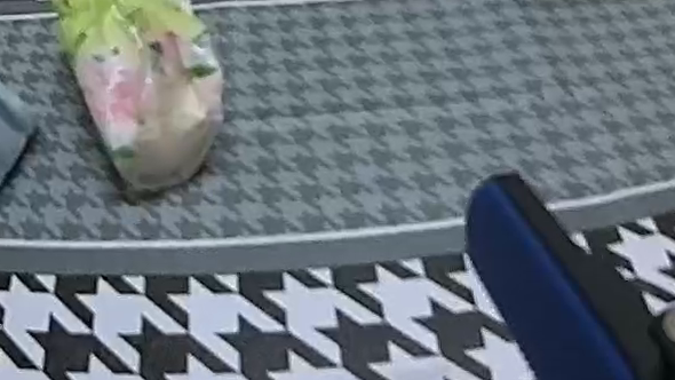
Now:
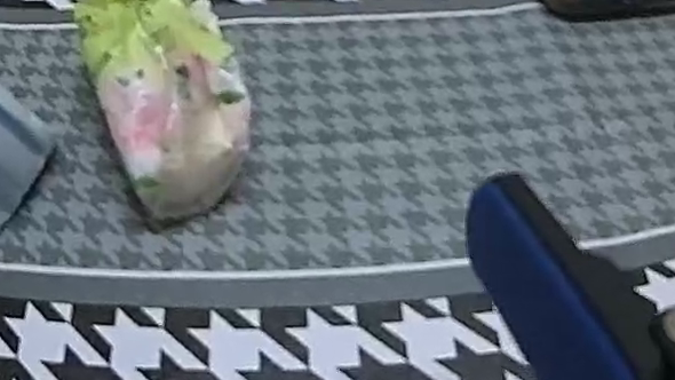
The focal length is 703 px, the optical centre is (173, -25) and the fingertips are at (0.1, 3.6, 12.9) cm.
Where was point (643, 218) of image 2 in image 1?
[615, 179]
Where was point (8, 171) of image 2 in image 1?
out of view
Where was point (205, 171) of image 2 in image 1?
[180, 142]
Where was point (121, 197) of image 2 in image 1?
[101, 173]
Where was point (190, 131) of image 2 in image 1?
[164, 104]
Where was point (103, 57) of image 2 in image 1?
[79, 37]
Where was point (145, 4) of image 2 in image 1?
out of view
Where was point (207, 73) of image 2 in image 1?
[180, 49]
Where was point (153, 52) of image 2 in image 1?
[128, 31]
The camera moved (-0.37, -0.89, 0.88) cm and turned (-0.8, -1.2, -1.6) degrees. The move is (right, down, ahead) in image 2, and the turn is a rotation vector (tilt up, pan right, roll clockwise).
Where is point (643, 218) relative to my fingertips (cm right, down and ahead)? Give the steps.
In image 1: (615, 179)
Lens distortion: too large to triangulate
Depth: about 16.4 cm
Right of the camera: about 13.9 cm
Down from the camera: about 7.1 cm
From the fingertips = (right, down, depth) - fingertips = (13.9, 7.1, 16.4) - (0.1, 3.6, 12.9) = (13.8, 3.5, 3.5) cm
Would the fingertips close on that exact spot? no
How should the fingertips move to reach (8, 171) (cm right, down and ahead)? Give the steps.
In image 1: out of view, so can't triangulate
Depth: about 18.2 cm
Right of the camera: about -4.5 cm
Down from the camera: about 5.3 cm
From the fingertips = (right, down, depth) - fingertips = (-4.5, 5.3, 18.2) - (0.1, 3.6, 12.9) = (-4.6, 1.7, 5.3) cm
Would the fingertips close on that exact spot? no
